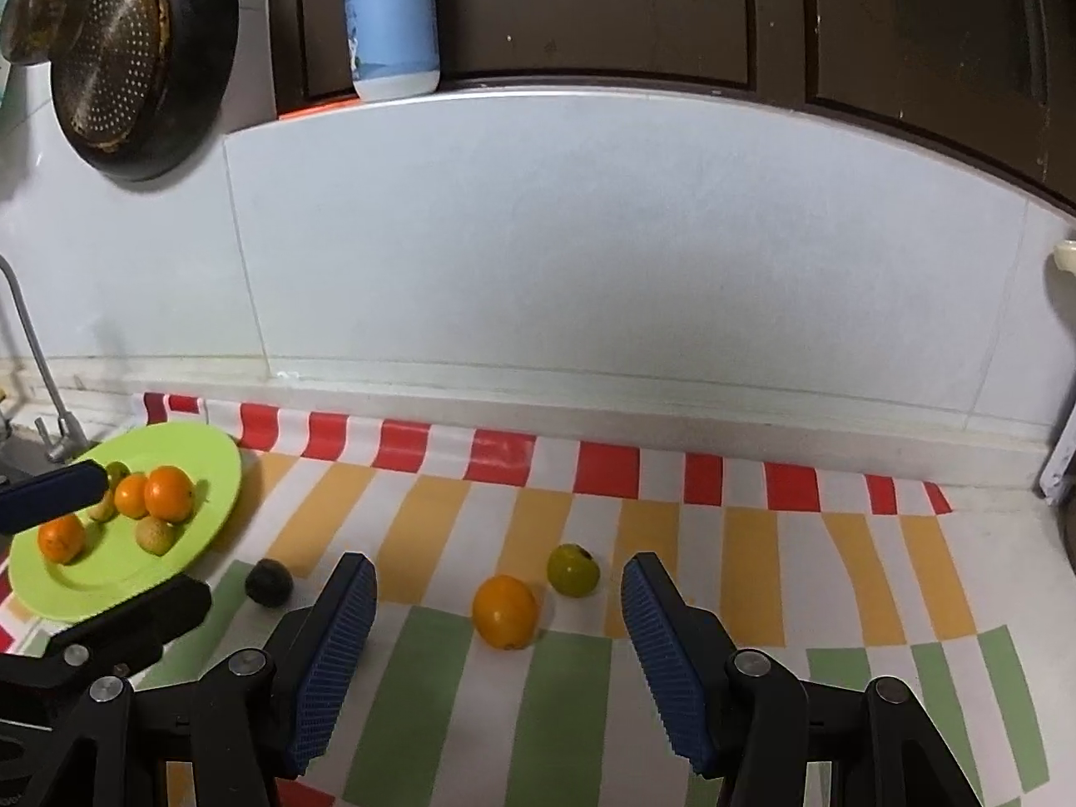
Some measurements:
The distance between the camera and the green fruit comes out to 25.6 cm.
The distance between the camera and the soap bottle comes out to 23.4 cm.
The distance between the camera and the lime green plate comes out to 35.2 cm.
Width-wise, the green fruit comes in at 2.8 cm.
